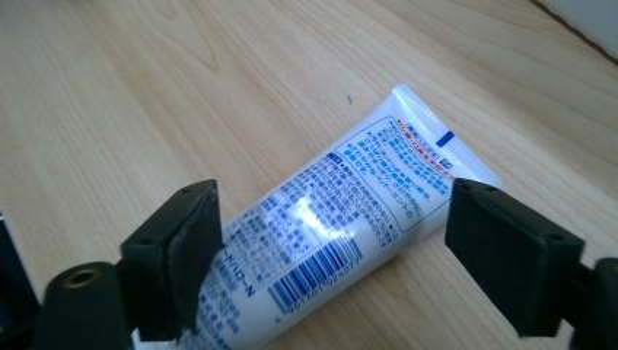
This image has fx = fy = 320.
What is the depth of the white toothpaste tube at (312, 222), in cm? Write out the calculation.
Real size: about 4.3 cm
Endpoints: (284, 181), (353, 282)
Size in pixels = sqrt((353 - 284)^2 + (282 - 181)^2) = 122 px
Depth = focal length * real size / size in pixels = 320 * 4.3 / 122 = 11.3 cm
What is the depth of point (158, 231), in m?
0.066
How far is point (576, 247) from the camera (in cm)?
6.1
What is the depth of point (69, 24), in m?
0.190
